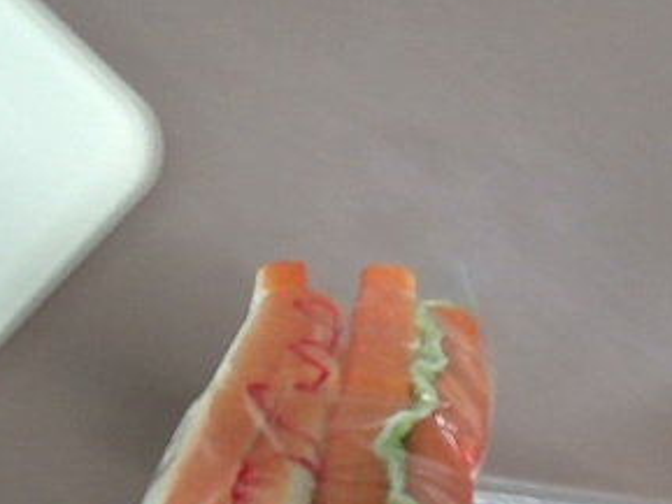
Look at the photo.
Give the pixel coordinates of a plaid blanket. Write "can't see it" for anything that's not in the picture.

can't see it

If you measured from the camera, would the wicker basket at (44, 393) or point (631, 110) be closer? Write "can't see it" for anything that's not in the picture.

can't see it

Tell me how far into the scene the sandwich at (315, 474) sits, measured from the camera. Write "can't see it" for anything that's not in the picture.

13.1 cm

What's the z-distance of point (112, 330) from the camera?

47.2 cm

